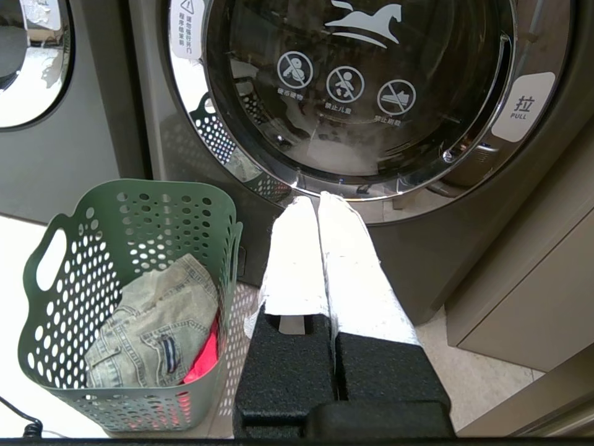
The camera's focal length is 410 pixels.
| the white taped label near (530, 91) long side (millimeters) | 91 |
